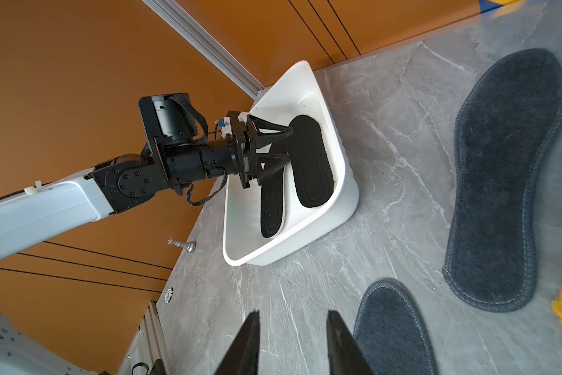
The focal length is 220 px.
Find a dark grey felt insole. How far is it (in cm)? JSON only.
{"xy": [514, 111], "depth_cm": 23.6}
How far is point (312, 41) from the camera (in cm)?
50.8
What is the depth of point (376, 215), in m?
0.296
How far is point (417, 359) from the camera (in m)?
0.211
